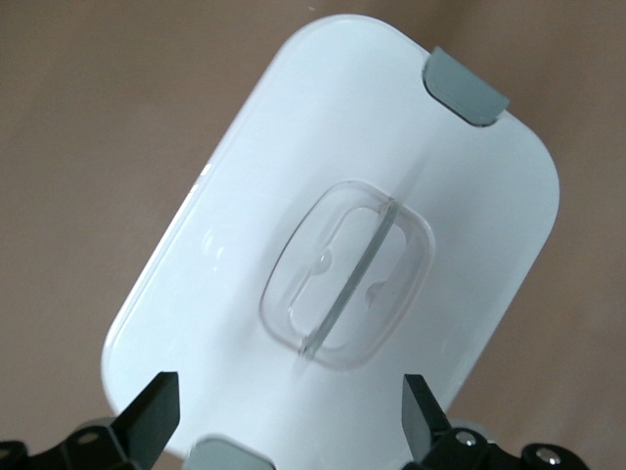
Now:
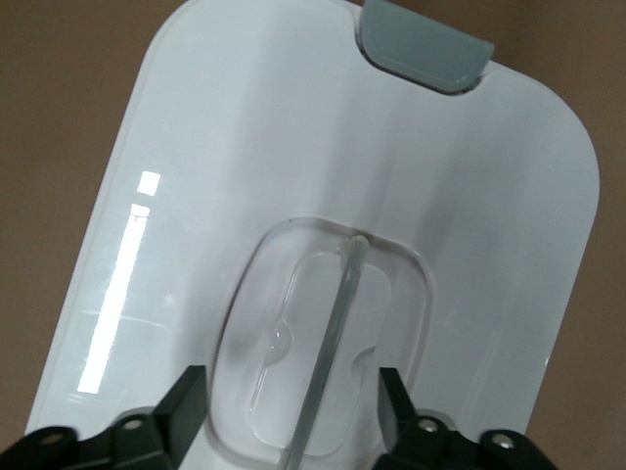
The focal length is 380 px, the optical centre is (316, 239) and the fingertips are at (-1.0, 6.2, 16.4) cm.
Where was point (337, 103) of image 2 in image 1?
[400, 113]
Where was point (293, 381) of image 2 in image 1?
[325, 291]
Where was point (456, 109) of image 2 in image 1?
[475, 136]
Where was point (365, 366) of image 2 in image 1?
[375, 294]
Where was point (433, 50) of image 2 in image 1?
[470, 94]
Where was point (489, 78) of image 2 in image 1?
[501, 121]
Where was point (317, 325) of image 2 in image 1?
[351, 257]
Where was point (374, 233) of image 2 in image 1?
[403, 204]
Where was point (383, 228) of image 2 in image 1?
[410, 203]
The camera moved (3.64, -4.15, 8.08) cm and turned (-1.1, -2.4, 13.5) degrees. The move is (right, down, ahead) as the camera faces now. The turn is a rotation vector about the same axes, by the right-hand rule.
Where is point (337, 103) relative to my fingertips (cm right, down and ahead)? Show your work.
Same point in image 1: (400, 113)
Lens distortion: small
With the camera's turn undone = (400, 113) rotated by (1.1, 2.4, -13.5) degrees = (384, 85)
Shift in x = 384 - 337 = 47 px
Pixels from centre = 384 - 316 = 68 px
Depth = (focal length · move right - pixels from centre · move ahead) / shift = (380 · 3.64 - 68 · 8.08) / 47 = (1383.2 - 549.44) / 47 = 833.76 / 47 = 17.7 cm
Right of the camera = (x - centre x) · depth / focal length = (337 - 316) · 17.7 / 380 = 1.0 cm
Down from the camera = (y - centre y) · depth / focal length = (103 - 239) · 17.7 / 380 = -6.3 cm
From the fingertips = (right, down, depth) - fingertips = (1.0, -6.3, 17.7) - (-1.0, 6.2, 16.4) = (2.0, -12.5, 1.3) cm
Between the fingers? no
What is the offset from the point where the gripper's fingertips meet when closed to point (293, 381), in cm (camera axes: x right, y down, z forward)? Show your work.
Same point in image 1: (325, 291)
Lens distortion: small
With the camera's turn undone = (325, 291) rotated by (1.1, 2.4, -13.5) degrees = (352, 278)
Shift in y = 278 - 381 = -103 px
Pixels from centre = 278 - 239 = 39 px
Depth = (focal length · move down - pixels from centre · move ahead) / shift = (380 · (-4.15) - 39 · 8.08) / (-103) = (-1577 - 315.12) / (-103) = -1892.12 / (-103) = 18.4 cm
Right of the camera = (x - centre x) · depth / focal length = (293 - 316) · 18.4 / 380 = -1.1 cm
Down from the camera = (y - centre y) · depth / focal length = (381 - 239) · 18.4 / 380 = 6.9 cm
From the fingertips = (right, down, depth) - fingertips = (-1.1, 6.9, 18.4) - (-1.0, 6.2, 16.4) = (-0.1, 0.7, 2.0) cm
Between the fingers? no
